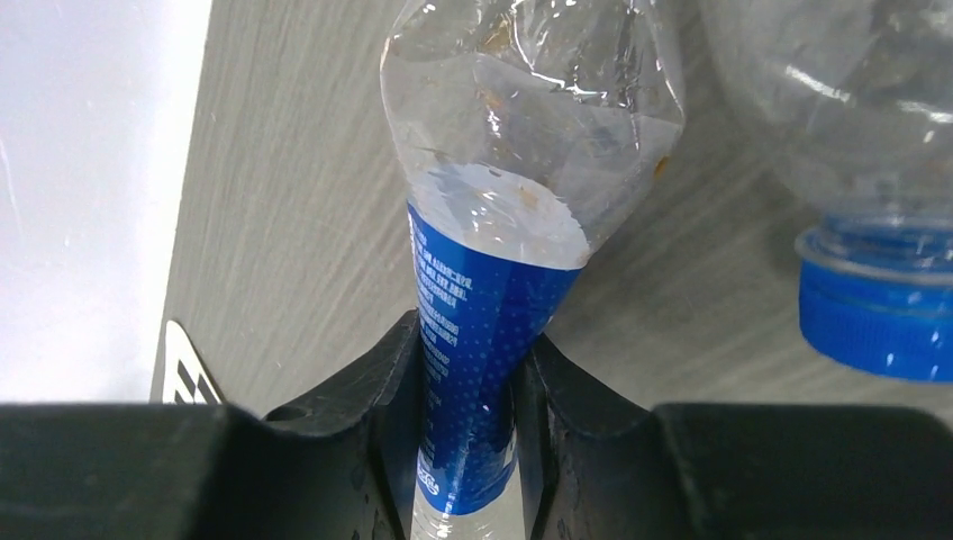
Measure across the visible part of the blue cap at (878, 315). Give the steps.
Real size ≈ 1.6 cm
Edge pixels: (868, 371), (885, 281)
Size in the image = √((885 - 868)² + (371 - 281)²) = 92 px
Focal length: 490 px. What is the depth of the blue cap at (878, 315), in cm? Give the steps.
Distance = focal length × real size / size in the image = 490 × 1.6 / 92 = 8.5 cm
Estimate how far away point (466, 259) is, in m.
0.09
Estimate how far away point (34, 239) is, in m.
0.34
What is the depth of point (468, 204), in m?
0.09
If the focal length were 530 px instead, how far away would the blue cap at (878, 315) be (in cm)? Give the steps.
Distance = focal length × real size / size in the image = 530 × 1.6 / 92 = 9.2 cm
